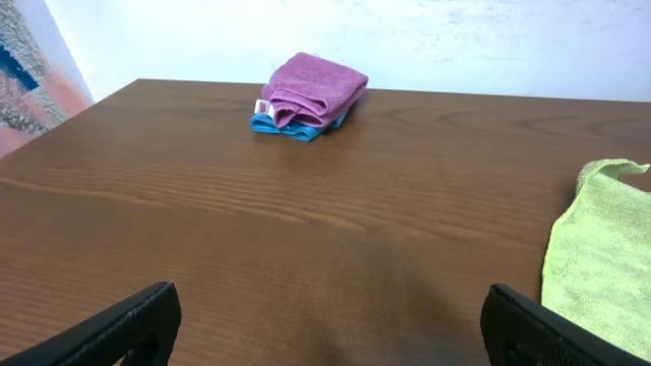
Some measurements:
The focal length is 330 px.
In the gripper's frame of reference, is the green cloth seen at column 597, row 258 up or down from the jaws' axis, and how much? Go 0.114 meters down.
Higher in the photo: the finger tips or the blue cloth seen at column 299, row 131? In the photo, the blue cloth seen at column 299, row 131 appears higher than the finger tips.
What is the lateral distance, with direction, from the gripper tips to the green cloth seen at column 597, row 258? I'd say 0.239 meters to the right.
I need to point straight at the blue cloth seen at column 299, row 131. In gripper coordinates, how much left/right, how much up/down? Move the gripper 0.040 meters to the left and 0.066 meters down.
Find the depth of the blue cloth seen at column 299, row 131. About 0.462 meters from the camera.
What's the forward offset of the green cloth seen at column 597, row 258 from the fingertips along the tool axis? 0.160 meters in the pointing direction.
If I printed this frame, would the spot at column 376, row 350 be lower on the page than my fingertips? Yes.
